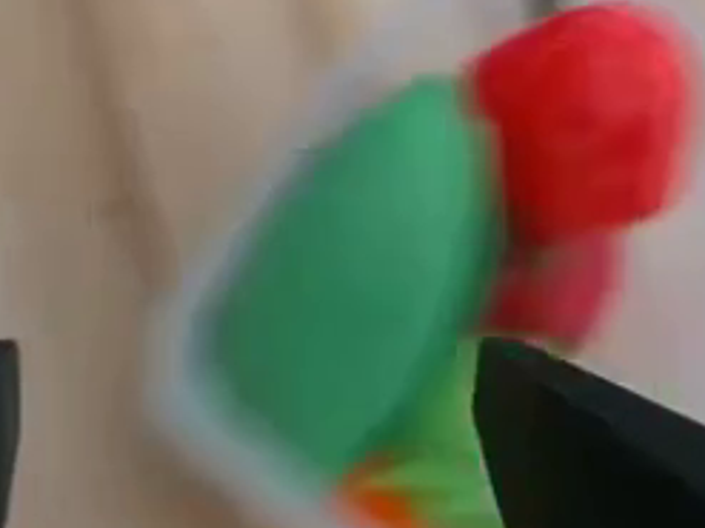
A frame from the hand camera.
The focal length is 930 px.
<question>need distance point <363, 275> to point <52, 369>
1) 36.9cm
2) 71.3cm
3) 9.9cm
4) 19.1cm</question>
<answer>3</answer>
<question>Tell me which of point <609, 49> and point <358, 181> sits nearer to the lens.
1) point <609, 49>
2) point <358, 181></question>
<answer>2</answer>
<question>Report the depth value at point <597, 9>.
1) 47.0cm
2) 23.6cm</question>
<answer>2</answer>
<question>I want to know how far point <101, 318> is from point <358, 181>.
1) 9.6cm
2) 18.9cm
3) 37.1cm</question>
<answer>1</answer>
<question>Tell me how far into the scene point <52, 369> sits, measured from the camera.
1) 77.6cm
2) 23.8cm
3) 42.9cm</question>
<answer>2</answer>
